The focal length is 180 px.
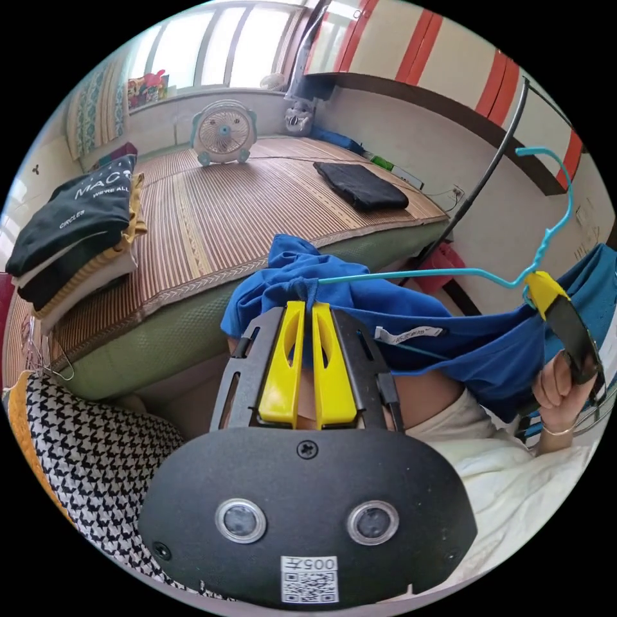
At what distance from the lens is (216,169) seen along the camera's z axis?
0.705m

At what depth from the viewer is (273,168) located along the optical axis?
2.620ft

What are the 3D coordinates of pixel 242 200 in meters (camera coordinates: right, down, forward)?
(-0.256, -0.418, 0.580)

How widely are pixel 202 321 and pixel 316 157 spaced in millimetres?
1404

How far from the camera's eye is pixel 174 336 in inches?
13.70

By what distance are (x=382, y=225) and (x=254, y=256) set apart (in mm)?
538

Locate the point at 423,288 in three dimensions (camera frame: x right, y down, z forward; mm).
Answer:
(1064, -226, 1518)

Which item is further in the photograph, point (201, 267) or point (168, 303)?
point (201, 267)

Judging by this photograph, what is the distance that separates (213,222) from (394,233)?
721mm

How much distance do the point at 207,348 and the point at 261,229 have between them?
37.8cm

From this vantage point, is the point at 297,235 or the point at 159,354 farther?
the point at 297,235

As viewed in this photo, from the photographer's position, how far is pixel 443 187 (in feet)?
3.857

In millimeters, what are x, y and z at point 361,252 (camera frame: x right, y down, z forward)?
(182, -214, 615)

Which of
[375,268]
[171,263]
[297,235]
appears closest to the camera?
[171,263]

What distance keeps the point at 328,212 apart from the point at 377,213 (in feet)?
0.832

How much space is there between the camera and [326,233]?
0.571 m

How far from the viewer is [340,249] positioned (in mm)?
568

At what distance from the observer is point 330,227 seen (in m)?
0.593

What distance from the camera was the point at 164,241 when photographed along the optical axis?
40.7cm

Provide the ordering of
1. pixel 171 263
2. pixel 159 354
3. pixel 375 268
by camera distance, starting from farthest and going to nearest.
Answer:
pixel 375 268, pixel 171 263, pixel 159 354

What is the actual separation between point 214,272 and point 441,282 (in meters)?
1.710

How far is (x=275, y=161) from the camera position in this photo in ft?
2.830
